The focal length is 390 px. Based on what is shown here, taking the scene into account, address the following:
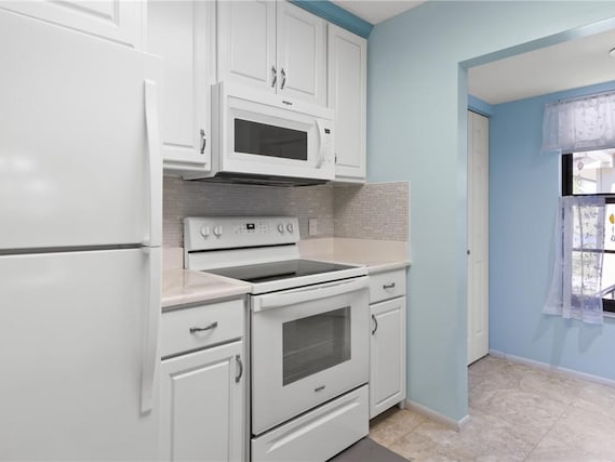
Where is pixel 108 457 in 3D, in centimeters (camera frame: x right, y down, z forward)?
(-56, 64, 111)

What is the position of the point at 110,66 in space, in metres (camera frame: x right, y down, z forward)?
(-0.54, -0.45, 1.07)

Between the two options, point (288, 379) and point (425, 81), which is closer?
point (288, 379)

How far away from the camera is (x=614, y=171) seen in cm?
302

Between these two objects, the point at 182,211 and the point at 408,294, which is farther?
the point at 408,294

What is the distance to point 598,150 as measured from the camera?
3050 millimetres

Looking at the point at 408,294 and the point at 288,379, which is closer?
the point at 288,379

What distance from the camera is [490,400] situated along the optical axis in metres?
2.57

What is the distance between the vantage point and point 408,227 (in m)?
2.41

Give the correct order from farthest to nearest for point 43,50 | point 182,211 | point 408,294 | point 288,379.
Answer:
point 408,294 > point 182,211 > point 288,379 > point 43,50

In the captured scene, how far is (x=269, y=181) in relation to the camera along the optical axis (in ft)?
7.12

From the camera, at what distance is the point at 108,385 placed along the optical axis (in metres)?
1.10

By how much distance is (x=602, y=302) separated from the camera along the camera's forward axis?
2.95 meters

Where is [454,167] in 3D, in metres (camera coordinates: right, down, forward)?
(0.82, -0.36, 2.19)

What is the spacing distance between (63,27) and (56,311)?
73 cm

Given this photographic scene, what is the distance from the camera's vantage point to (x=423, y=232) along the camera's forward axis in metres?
2.35

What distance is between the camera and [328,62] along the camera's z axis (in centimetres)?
233

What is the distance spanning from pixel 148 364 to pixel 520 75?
3010mm

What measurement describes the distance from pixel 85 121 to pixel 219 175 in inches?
33.7

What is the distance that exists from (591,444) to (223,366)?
79.6 inches

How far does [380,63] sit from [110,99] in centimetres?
192

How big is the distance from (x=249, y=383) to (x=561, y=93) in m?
3.24

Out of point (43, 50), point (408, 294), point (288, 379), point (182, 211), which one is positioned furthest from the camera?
point (408, 294)
